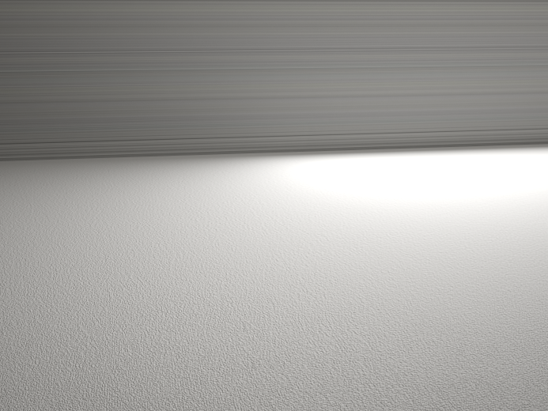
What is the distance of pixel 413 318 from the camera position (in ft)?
6.29

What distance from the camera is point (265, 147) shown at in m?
4.01

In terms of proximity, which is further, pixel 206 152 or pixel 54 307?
pixel 206 152

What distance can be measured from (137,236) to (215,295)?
61 centimetres

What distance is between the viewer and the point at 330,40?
155 inches

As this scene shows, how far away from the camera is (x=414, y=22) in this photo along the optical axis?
4.01m

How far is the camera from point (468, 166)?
3.75 metres

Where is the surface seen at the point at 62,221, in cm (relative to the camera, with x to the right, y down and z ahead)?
(-81, 6, 267)

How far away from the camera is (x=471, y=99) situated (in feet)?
13.8

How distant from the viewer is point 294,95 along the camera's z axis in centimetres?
397

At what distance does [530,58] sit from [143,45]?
7.57 feet

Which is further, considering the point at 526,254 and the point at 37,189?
the point at 37,189

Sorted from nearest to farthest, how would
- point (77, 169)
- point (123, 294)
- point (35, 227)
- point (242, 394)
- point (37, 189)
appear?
point (242, 394)
point (123, 294)
point (35, 227)
point (37, 189)
point (77, 169)

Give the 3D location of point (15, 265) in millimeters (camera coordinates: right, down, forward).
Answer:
(-824, 191, 2211)

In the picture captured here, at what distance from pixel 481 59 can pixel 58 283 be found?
9.88 feet

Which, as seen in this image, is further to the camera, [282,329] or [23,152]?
[23,152]

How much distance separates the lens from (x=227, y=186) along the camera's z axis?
3252 mm

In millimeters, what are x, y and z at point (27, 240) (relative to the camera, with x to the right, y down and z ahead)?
(-870, 126, 2443)

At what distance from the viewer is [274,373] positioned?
1.62m

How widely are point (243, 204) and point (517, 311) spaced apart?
1.28 metres

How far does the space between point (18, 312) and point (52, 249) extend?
0.51 m

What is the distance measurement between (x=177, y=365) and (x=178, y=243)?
85 centimetres

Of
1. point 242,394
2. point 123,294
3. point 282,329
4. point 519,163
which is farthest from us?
point 519,163
